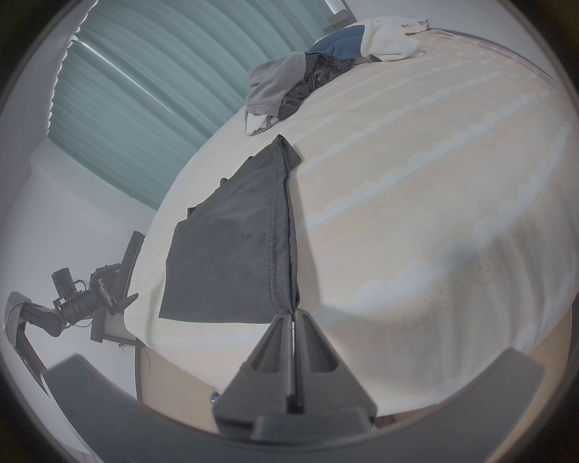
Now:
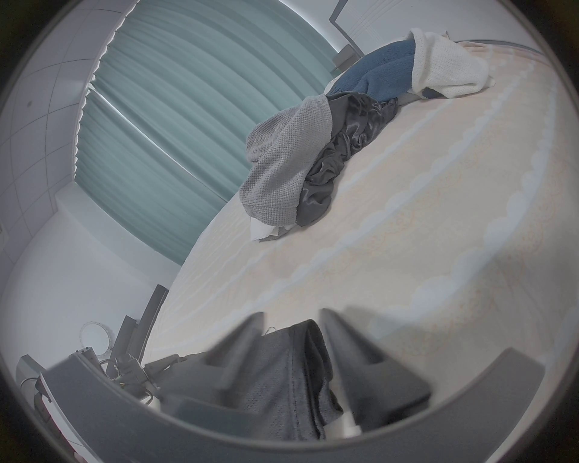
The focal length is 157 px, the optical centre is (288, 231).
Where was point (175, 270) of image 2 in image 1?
[151, 216]
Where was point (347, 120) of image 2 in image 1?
[316, 68]
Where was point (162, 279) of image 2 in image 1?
[140, 225]
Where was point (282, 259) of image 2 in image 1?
[268, 134]
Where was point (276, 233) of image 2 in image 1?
[265, 125]
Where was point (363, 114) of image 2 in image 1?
[327, 66]
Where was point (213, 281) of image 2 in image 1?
[211, 173]
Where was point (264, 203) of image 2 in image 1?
[262, 102]
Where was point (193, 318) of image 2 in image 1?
[192, 203]
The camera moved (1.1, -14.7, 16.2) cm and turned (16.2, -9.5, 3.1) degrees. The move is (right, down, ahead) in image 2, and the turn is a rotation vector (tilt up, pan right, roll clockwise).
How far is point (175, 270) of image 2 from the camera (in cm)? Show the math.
Match in image 1: (151, 216)
Lens distortion: too large to triangulate
Estimated depth ≈ 219.4 cm
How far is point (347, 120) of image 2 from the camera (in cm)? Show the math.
Match in image 1: (316, 68)
Lens distortion: too large to triangulate
Estimated depth ≈ 19.8 cm
